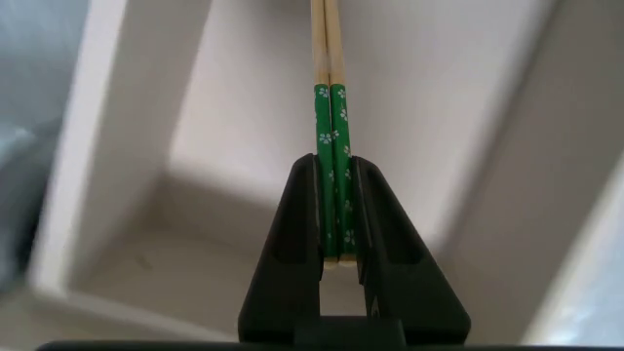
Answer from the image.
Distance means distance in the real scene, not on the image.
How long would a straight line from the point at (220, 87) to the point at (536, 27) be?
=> 0.307 m
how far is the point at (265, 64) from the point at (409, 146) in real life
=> 0.167 m
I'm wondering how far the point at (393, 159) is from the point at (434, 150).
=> 0.044 m
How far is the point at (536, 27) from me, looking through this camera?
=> 0.299 m
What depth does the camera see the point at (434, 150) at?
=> 0.334 m
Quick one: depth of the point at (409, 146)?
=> 0.332 m
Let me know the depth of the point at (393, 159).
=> 0.334 m
